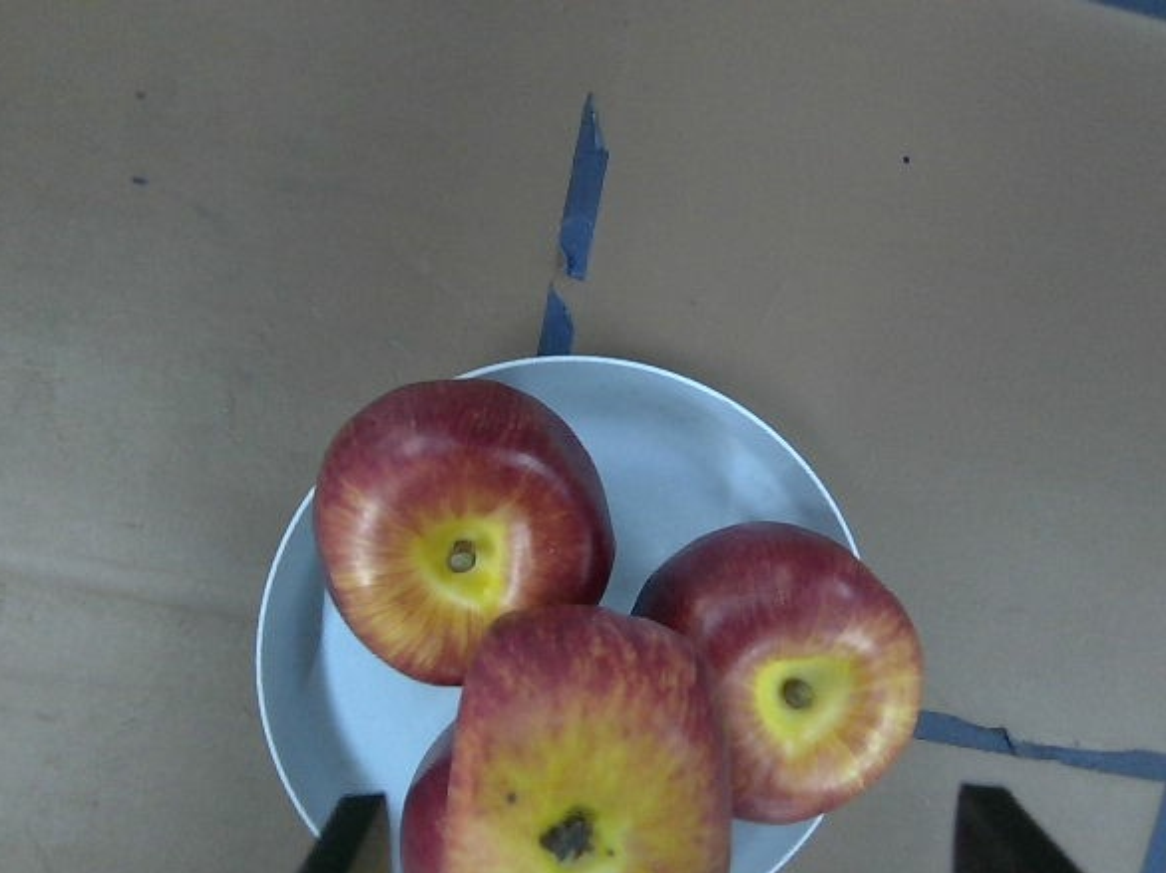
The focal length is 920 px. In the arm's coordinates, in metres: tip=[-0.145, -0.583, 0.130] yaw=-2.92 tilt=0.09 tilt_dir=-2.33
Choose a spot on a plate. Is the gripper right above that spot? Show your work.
Plate: at (689, 466)
Where the gripper would land: (664, 803)
Offset right in the picture ≈ 0.025 m
Offset up in the picture ≈ 0.055 m
Picture right, in the arm's axes = (cos(yaw), sin(yaw)) = (cos(-2.92), sin(-2.92)) = (-0.976, -0.220)
Picture up, in the arm's axes = (-sin(yaw), cos(yaw)) = (0.220, -0.976)
Move = offset right × picture right + offset up × picture up = 0.025 × (-0.976, -0.220) + 0.055 × (0.220, -0.976) = (-0.012, -0.059) m
Goal = tip + move = (-0.145, -0.583) + (-0.012, -0.059) = (-0.157, -0.642) m
Length of the move = √((-0.012)² + (-0.059)²) = 0.060 m
Lined up (within 0.02 m)? 0.060 ≥ 0.02, so no
